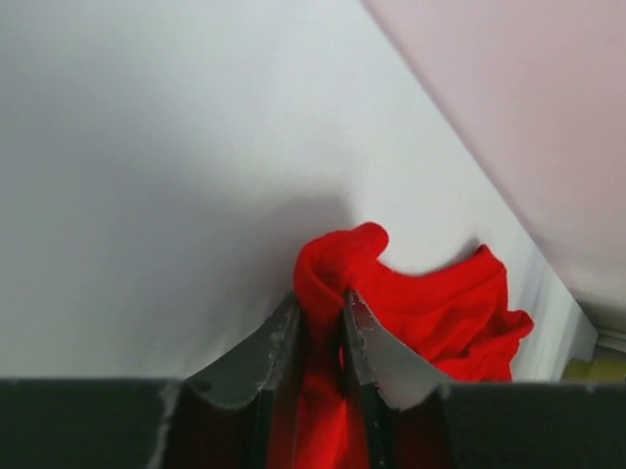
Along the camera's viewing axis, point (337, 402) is 14.5cm out.
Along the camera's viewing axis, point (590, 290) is 46.0cm out.
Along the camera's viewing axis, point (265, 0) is 12.7cm out.
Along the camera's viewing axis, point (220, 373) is 8.2cm out.
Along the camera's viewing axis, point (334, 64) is 15.2cm out.
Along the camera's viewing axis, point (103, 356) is 10.9cm out.
